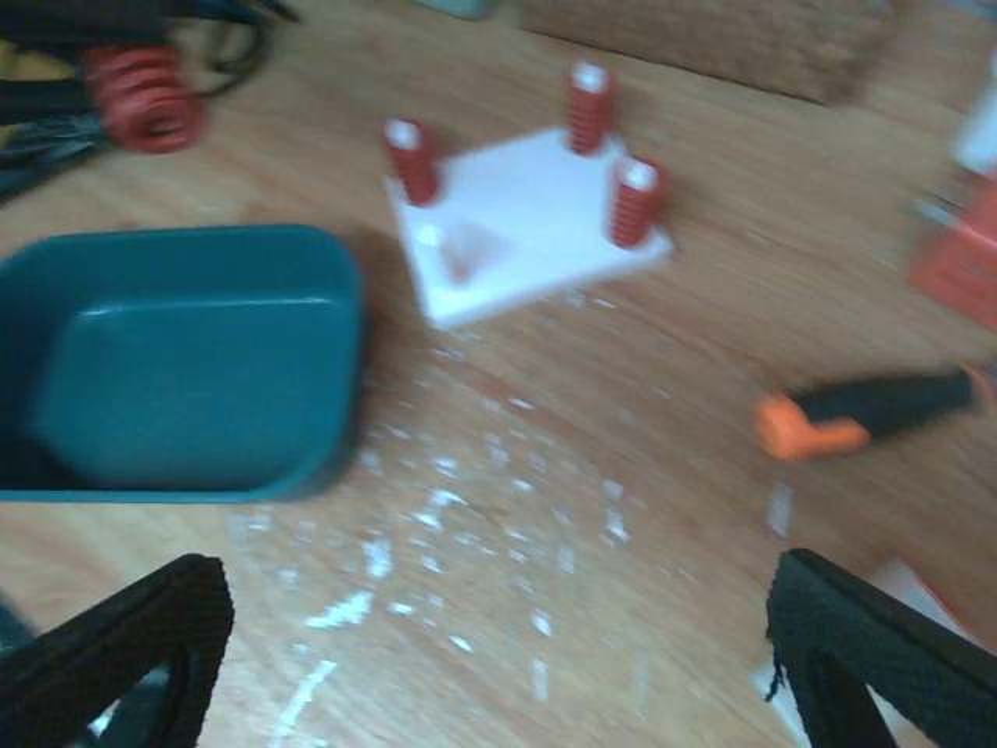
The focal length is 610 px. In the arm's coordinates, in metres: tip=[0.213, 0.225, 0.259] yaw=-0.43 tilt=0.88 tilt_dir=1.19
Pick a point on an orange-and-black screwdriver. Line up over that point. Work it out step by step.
Orange-and-black screwdriver: pixel (829, 419)
Spot straight below the gripper: (534, 618)
Offset right in the picture ≈ 0.154 m
Offset up in the picture ≈ 0.093 m
Picture right, in the arm's axes = (cos(yaw), sin(yaw)) = (cos(-0.43), sin(-0.43)) = (0.909, -0.417)
Picture up, in the arm's axes = (-sin(yaw), cos(yaw)) = (0.417, 0.909)
Move = offset right · picture right + offset up · picture up = 0.154 · (0.909, -0.417) + 0.093 · (0.417, 0.909) = (0.179, 0.020) m
New position = tip + move = (0.213, 0.225) + (0.179, 0.020) = (0.392, 0.245) m
Distance to move = √(0.179² + 0.020²) = 0.180 m
Already lined up (within 0.02 m)? 0.180 ≥ 0.02, so no
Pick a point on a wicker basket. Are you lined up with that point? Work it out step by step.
Wicker basket: pixel (798, 47)
Spot straight below the gripper: (534, 618)
Offset right in the picture ≈ 0.182 m
Offset up in the picture ≈ 0.341 m
Picture right, in the arm's axes = (cos(yaw), sin(yaw)) = (cos(-0.43), sin(-0.43)) = (0.909, -0.417)
Picture up, in the arm's axes = (-sin(yaw), cos(yaw)) = (0.417, 0.909)
Move = offset right · picture right + offset up · picture up = 0.182 · (0.909, -0.417) + 0.341 · (0.417, 0.909) = (0.308, 0.234) m
New position = tip + move = (0.213, 0.225) + (0.308, 0.234) = (0.521, 0.459) m
Distance to move = √(0.308² + 0.234²) = 0.387 m
Lined up (within 0.02 m)? 0.387 ≥ 0.02, so no
